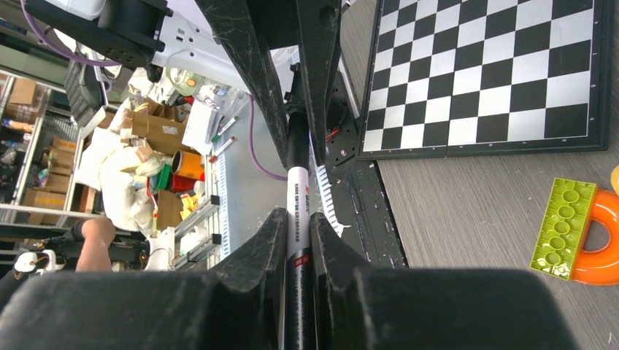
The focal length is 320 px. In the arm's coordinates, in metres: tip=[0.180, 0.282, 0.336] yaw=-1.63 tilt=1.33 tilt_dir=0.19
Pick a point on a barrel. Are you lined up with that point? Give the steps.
Barrel: pixel (298, 200)
Going straight down, the gripper lands at: (494, 261)
Offset right in the image ≈ 0.008 m, after correcting for the viewing angle (in raw pixels, the point is left of the landing spot)
Offset up in the image ≈ 0.004 m
Image right, in the arm's axes = (cos(yaw), sin(yaw)) = (cos(-1.63), sin(-1.63)) = (-0.059, -0.998)
Image up, in the arm's axes = (-sin(yaw), cos(yaw)) = (0.998, -0.059)
Move = offset right * image right + offset up * image up = 0.008 * (-0.059, -0.998) + 0.004 * (0.998, -0.059) = (0.004, -0.008) m
New position = tip + move = (0.180, 0.282) + (0.004, -0.008) = (0.184, 0.274) m
Distance to move = sqrt(0.004^2 + (-0.008)^2) = 0.009 m
Lined up (within 0.02 m)? 0.009 < 0.02, so yes
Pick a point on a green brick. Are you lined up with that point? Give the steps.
Green brick: pixel (560, 228)
Going straight down, the gripper lands at: (494, 261)
Offset right in the image ≈ 0.069 m
Offset up in the image ≈ 0.026 m
Image right, in the arm's axes = (cos(yaw), sin(yaw)) = (cos(-1.63), sin(-1.63)) = (-0.059, -0.998)
Image up, in the arm's axes = (-sin(yaw), cos(yaw)) = (0.998, -0.059)
Move = offset right * image right + offset up * image up = 0.069 * (-0.059, -0.998) + 0.026 * (0.998, -0.059) = (0.022, -0.070) m
New position = tip + move = (0.180, 0.282) + (0.022, -0.070) = (0.202, 0.212) m
Distance to move = sqrt(0.022^2 + (-0.070)^2) = 0.073 m
Lined up (within 0.02 m)? 0.073 >= 0.02, so no
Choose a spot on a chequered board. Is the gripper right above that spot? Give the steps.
Chequered board: pixel (482, 73)
Going straight down, the gripper lands at: (494, 261)
Offset right in the image ≈ 0.033 m, after correcting for the viewing angle (in raw pixels, the point is left of the landing spot)
Offset up in the image ≈ 0.234 m
Image right, in the arm's axes = (cos(yaw), sin(yaw)) = (cos(-1.63), sin(-1.63)) = (-0.059, -0.998)
Image up, in the arm's axes = (-sin(yaw), cos(yaw)) = (0.998, -0.059)
Move = offset right * image right + offset up * image up = 0.033 * (-0.059, -0.998) + 0.234 * (0.998, -0.059) = (0.232, -0.047) m
New position = tip + move = (0.180, 0.282) + (0.232, -0.047) = (0.412, 0.235) m
Distance to move = sqrt(0.232^2 + (-0.047)^2) = 0.237 m
Lined up (within 0.02 m)? 0.237 >= 0.02, so no
